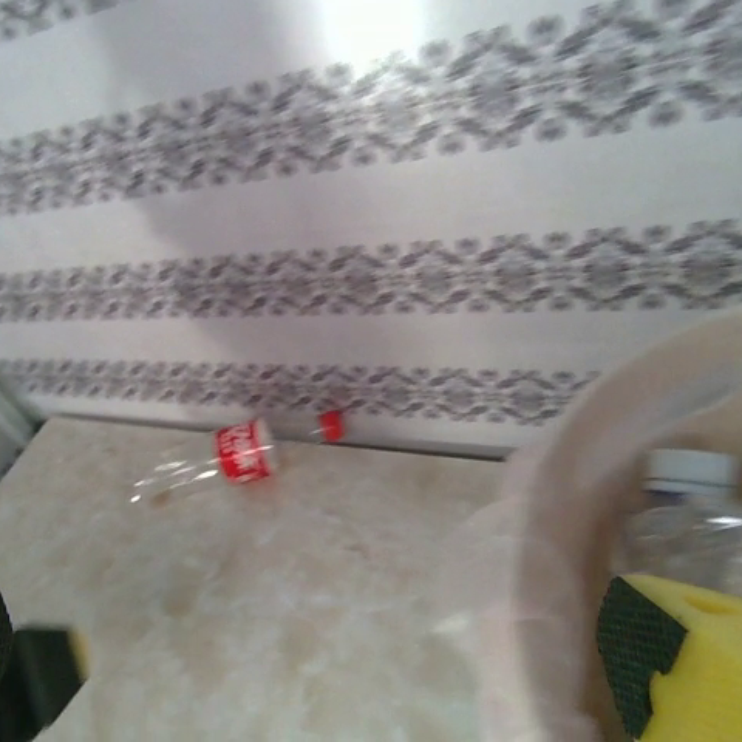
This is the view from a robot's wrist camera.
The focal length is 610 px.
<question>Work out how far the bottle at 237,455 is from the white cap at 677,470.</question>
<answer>16.7 in</answer>
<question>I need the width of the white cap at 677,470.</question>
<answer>0.7 in</answer>
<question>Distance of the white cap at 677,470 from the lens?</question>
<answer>9.9 in</answer>
